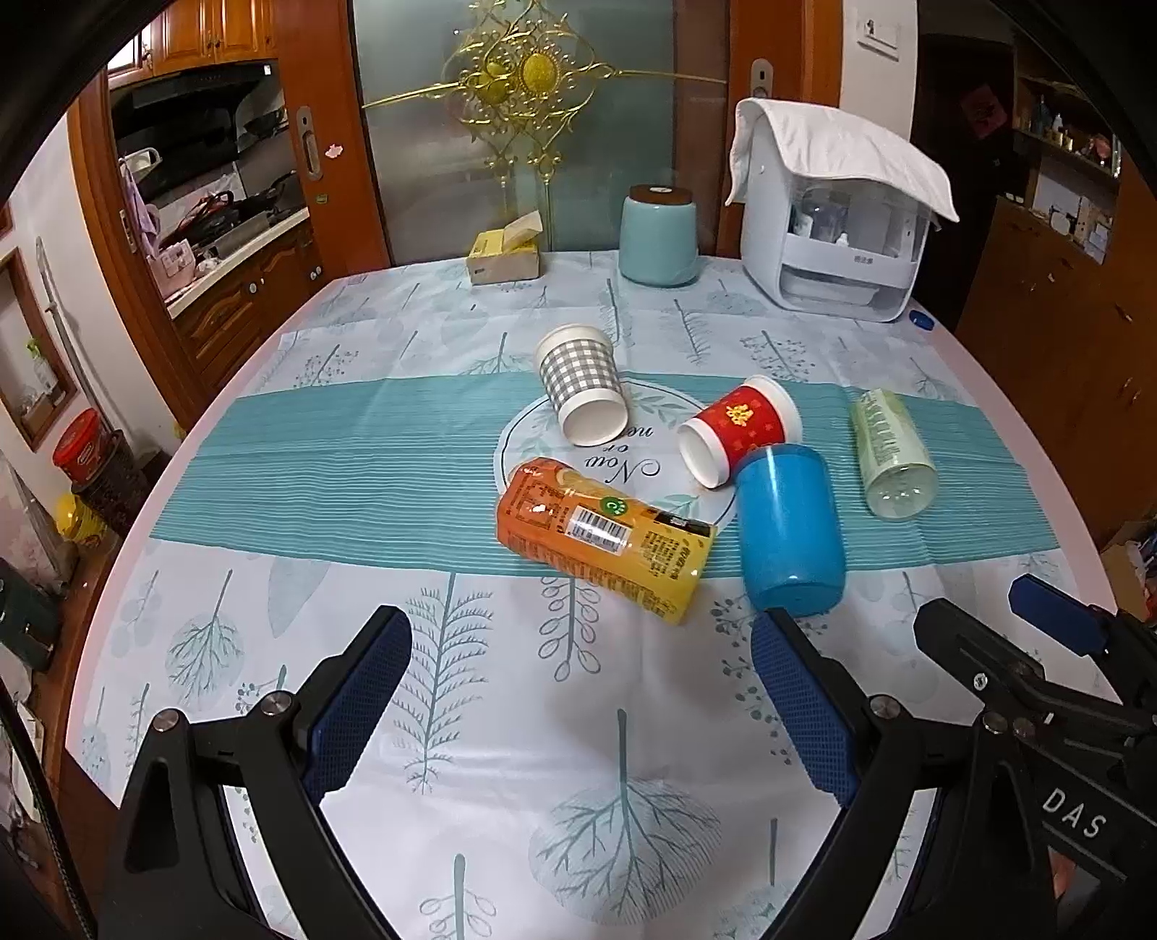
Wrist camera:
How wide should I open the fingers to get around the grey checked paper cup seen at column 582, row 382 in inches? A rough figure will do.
2

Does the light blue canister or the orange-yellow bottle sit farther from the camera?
light blue canister

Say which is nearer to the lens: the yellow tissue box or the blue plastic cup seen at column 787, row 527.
blue plastic cup

